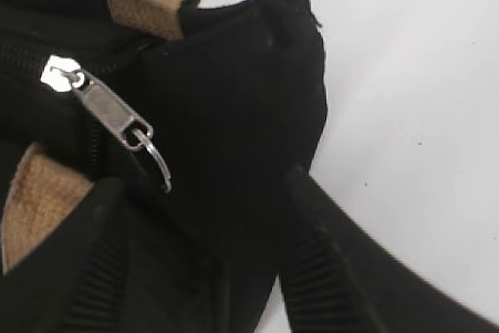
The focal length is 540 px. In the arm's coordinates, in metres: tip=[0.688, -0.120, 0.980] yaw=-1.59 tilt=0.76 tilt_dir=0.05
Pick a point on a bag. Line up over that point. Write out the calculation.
Bag: at (92, 138)
Spot straight below the gripper: (221, 264)
Gap right in the image ≈ -0.032 m
Gap up in the image ≈ 0.026 m
Image right, in the arm's axes = (cos(yaw), sin(yaw)) = (cos(-1.59), sin(-1.59)) = (-0.019, -1.000)
Image up, in the arm's axes = (-sin(yaw), cos(yaw)) = (1.000, -0.019)
Move = gap right × image right + gap up × image up = -0.032 × (-0.019, -1.000) + 0.026 × (1.000, -0.019) = (0.027, 0.032) m
Goal = tip + move = (0.688, -0.120) + (0.027, 0.032) = (0.715, -0.088) m
Distance to move = √(0.027² + 0.032²) = 0.042 m
Lined up before the move (within 0.02 m)? 0.042 ≥ 0.02, so no
